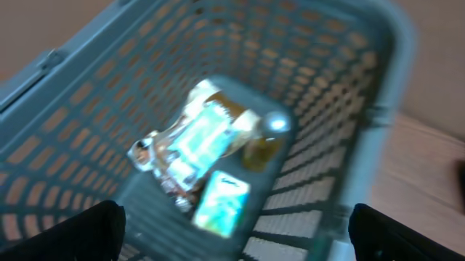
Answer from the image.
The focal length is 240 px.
**Does the gripper move away from the silver lid when it travels right?**
No

**In the picture, would the silver lid be moved right or left to get to the crinkly packet?**
left

**gripper right or left of the small green-and-white pack?**
right

**To get to the small green-and-white pack, does the crinkly packet need to travel up or down in the frame?**
down

**Which way, up or down in the image, would the small green-and-white pack have to slide to end up at the silver lid?**
up

